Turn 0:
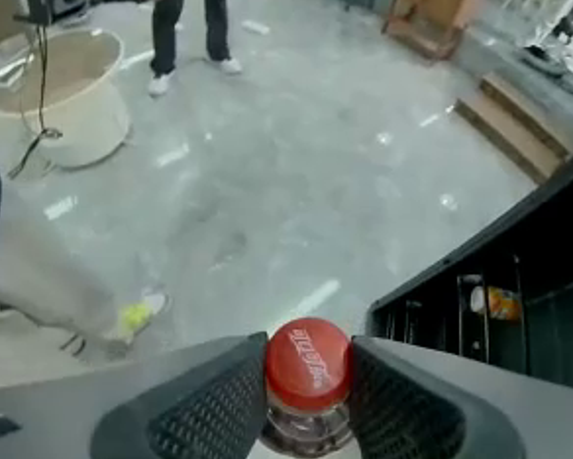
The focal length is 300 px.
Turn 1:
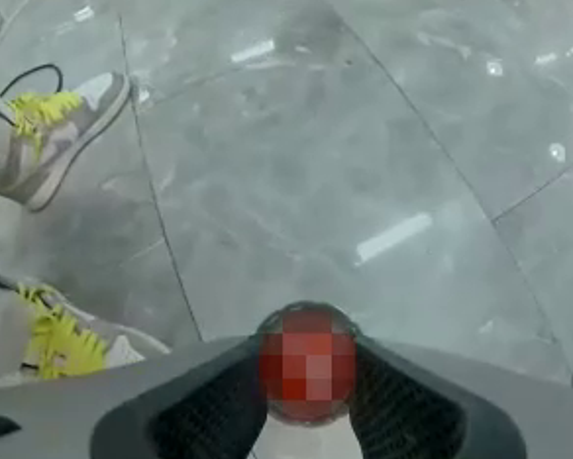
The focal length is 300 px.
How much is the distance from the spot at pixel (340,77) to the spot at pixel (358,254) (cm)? 26.9 centimeters.
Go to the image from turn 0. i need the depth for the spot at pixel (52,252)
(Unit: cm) 104.3 centimeters.
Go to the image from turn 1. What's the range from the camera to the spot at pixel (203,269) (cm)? 35.8 centimeters.
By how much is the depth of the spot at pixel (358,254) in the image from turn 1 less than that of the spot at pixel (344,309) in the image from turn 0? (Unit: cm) 73.3 centimeters.
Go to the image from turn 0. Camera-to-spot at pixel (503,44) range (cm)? 186.2 centimeters.
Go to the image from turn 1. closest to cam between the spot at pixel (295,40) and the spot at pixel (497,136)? The spot at pixel (497,136).
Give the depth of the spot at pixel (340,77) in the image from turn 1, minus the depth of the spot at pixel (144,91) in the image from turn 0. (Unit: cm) -109.0 centimeters.
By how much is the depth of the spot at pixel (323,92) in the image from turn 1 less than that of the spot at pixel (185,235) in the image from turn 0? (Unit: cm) 73.9 centimeters.
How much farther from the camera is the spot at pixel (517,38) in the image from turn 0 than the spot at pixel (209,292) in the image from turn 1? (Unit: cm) 166.3 centimeters.
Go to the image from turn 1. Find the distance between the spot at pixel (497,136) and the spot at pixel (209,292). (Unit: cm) 45.7 centimeters.
